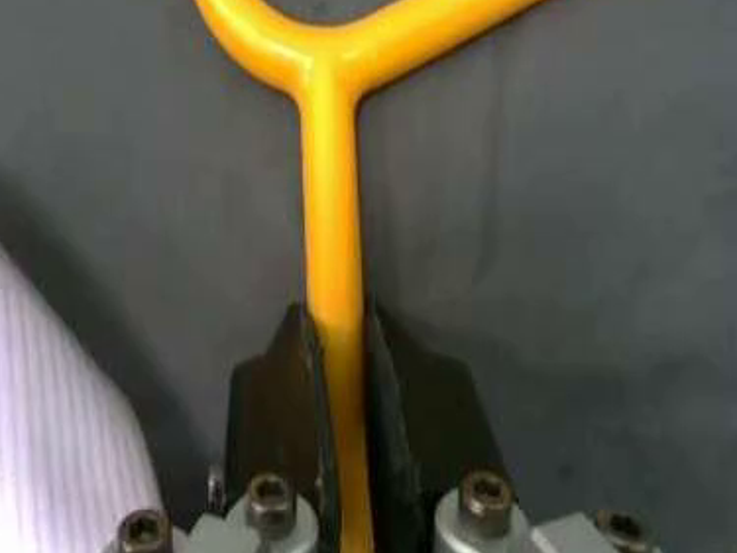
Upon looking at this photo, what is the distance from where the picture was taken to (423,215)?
0.15m

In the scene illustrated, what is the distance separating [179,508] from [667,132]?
0.12 metres

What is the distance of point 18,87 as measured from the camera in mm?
145

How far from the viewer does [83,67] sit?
146 mm

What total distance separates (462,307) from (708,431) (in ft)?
0.18

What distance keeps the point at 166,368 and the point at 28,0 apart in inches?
2.85

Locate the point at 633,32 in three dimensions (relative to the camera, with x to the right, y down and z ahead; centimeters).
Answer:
(5.6, -3.9, 15.3)

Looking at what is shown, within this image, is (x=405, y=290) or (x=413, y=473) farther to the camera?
(x=405, y=290)

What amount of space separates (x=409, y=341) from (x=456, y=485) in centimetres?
3.1

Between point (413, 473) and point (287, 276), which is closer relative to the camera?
point (413, 473)

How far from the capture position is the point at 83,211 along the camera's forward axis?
0.478 feet

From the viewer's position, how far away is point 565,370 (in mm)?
145

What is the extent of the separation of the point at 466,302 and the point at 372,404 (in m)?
0.03

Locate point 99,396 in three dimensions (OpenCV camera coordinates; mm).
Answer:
(-50, 16, 113)

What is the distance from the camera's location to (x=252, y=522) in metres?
0.09

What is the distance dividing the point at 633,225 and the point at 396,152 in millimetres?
52

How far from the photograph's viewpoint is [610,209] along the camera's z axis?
14.9 cm

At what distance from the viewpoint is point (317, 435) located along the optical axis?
0.329ft

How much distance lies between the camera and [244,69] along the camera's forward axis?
14.8 cm

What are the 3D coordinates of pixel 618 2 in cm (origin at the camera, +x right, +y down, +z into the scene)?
(5.3, -4.4, 15.3)

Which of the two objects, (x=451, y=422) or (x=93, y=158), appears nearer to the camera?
(x=451, y=422)
